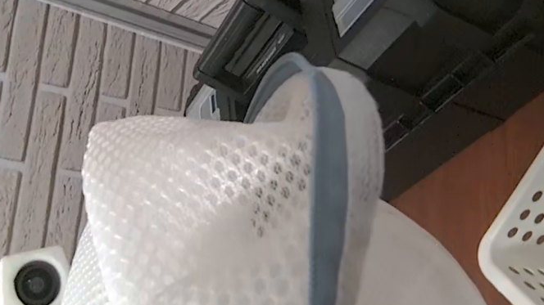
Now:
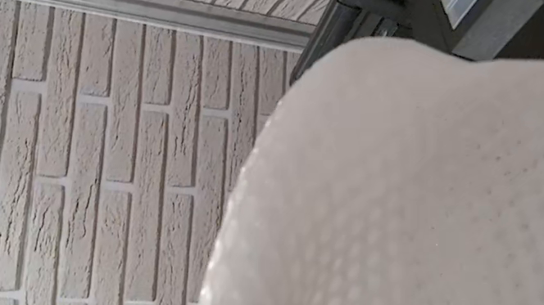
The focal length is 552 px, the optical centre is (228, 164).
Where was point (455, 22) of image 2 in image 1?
[343, 31]
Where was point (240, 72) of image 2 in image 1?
[141, 64]
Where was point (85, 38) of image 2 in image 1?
out of view
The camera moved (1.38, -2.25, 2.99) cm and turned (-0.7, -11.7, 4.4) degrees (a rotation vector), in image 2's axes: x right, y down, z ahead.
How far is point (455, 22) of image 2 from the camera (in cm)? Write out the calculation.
Match in image 1: (343, 31)
Lens distortion: small, but non-square pixels can throw off triangulation
Depth ≈ 37.2 cm
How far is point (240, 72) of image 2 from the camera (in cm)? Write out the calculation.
Match in image 1: (141, 64)
Lens distortion: small, but non-square pixels can throw off triangulation
Depth ≈ 90.0 cm
